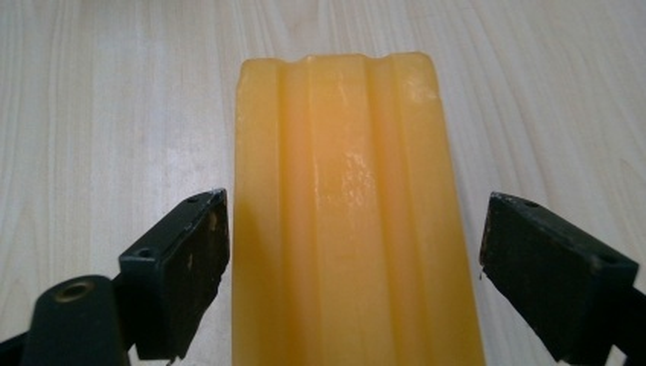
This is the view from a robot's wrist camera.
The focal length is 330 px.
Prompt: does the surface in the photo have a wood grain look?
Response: yes, it does

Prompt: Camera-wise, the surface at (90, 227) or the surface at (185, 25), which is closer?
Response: The surface at (90, 227).

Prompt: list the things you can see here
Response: a yellow-orange grooved block, two black gripper fingers, a light wood-look surface

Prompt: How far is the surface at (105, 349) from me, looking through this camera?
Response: 48 millimetres.

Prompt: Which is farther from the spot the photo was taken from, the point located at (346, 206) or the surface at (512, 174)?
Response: The surface at (512, 174).

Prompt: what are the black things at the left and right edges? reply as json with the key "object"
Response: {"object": "gripper fingers"}

